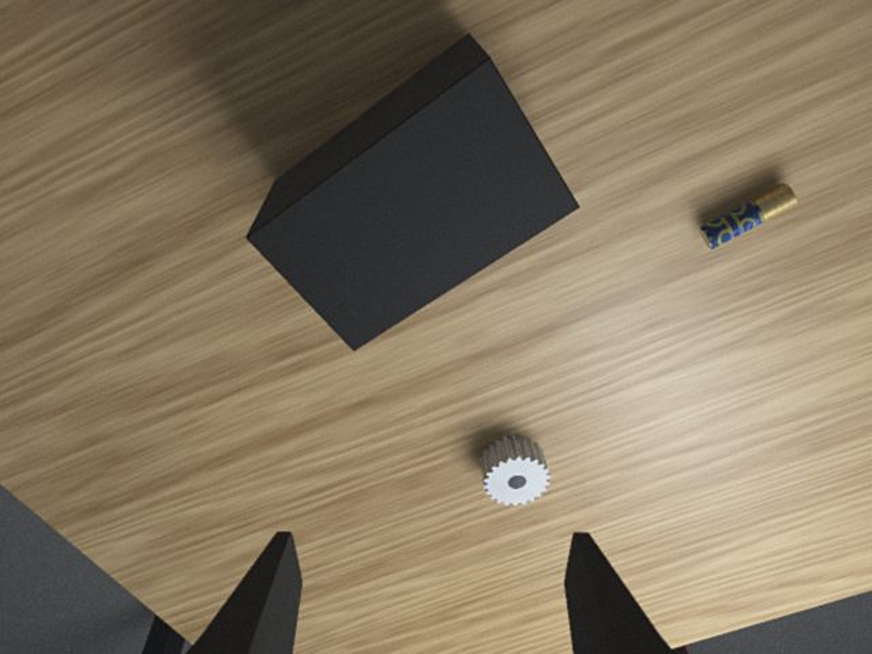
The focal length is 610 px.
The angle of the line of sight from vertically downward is 32°.
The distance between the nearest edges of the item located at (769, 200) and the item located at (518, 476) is 175 millimetres.
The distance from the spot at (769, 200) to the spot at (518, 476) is 241 millimetres.
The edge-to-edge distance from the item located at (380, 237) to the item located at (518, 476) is 158 millimetres.
